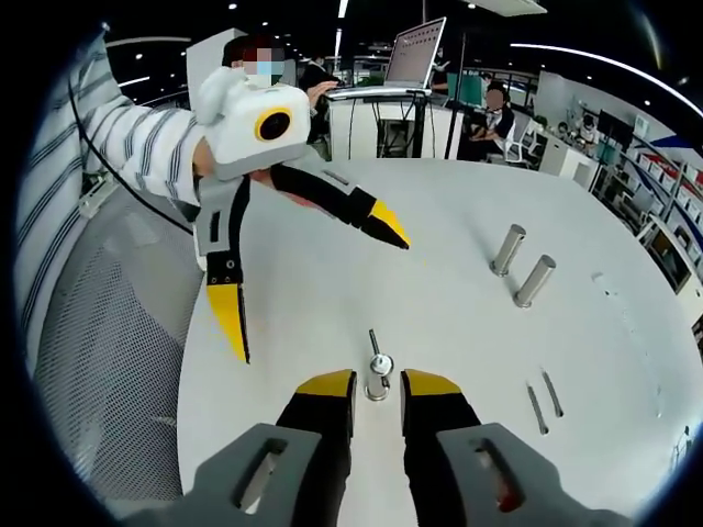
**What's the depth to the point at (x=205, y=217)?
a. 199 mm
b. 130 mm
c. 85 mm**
b.

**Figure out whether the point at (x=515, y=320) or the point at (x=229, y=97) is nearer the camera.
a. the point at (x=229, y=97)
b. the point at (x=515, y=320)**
a.

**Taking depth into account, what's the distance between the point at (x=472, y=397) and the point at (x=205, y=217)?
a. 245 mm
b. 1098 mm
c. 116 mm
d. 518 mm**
a.

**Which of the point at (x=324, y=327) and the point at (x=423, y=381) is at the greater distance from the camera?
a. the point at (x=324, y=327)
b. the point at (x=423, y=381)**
a.

